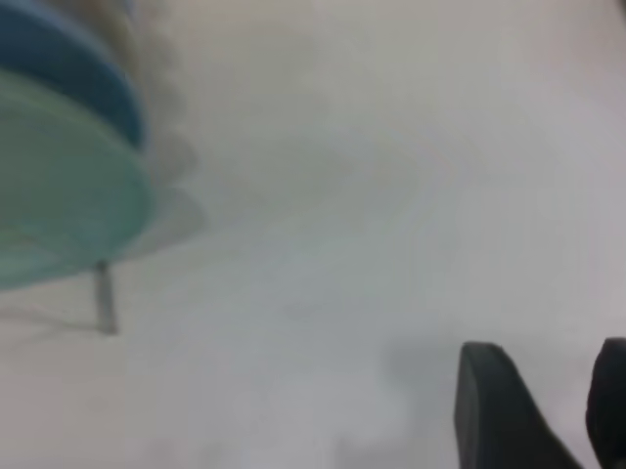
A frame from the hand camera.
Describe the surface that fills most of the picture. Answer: It is a plain, smooth, pale whitish-grey surface with a few soft shadows.
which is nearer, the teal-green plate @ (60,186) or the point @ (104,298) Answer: The teal-green plate.
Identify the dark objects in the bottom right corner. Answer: The gripper's fingers
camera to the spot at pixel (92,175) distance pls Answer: 0.259 m.
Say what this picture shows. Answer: A blurry close view of a pale surface shows green and blue plate-like discs standing on edge at the left and two dark gripper fingers at the lower right.
